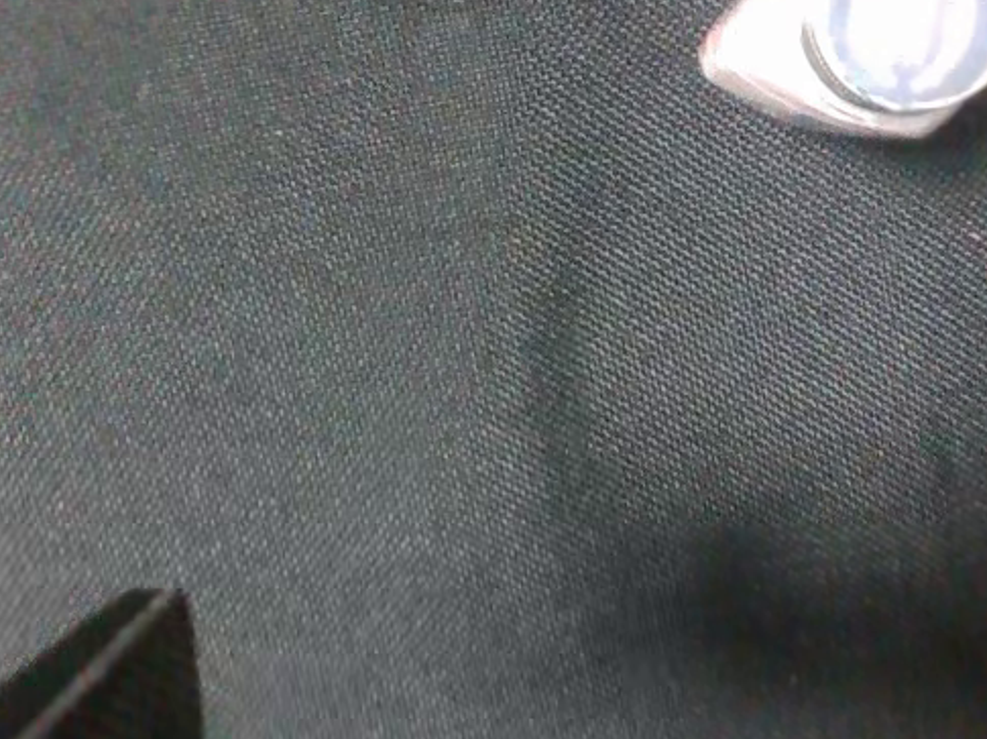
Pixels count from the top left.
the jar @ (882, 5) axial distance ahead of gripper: 0.079 metres
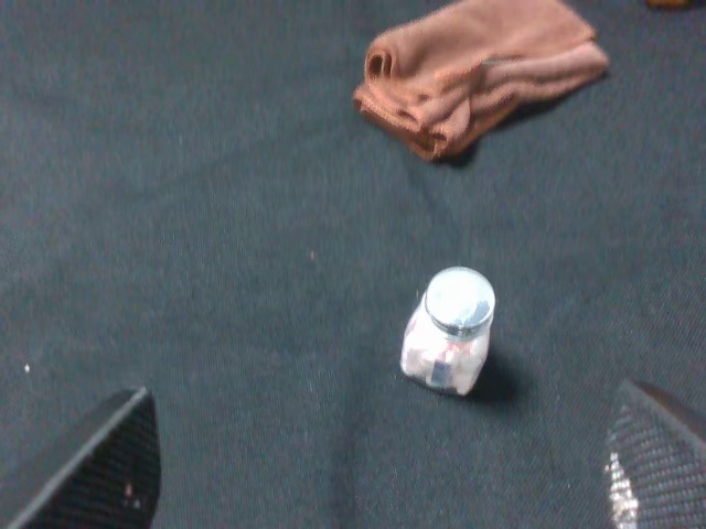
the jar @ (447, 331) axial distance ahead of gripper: 0.163 metres
